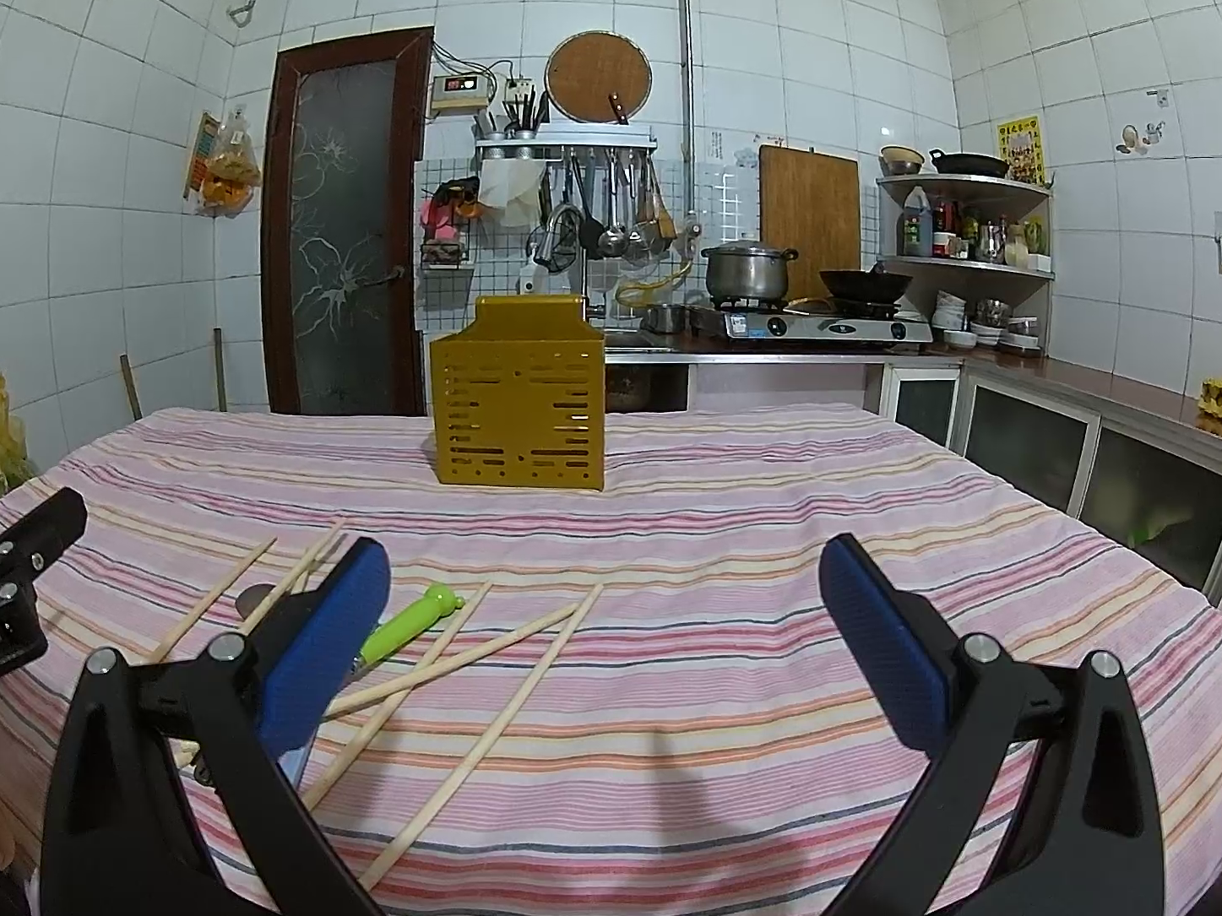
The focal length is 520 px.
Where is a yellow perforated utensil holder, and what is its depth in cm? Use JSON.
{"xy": [517, 385], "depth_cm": 43.8}
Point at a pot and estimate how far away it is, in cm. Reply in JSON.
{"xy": [742, 271], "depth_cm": 139.8}
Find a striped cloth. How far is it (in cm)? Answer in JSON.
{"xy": [705, 762], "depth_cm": 16.4}
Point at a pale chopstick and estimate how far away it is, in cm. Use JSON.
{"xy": [494, 732], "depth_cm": 17.8}
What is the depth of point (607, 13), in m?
1.555
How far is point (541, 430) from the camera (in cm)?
44.6
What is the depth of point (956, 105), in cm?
174.8
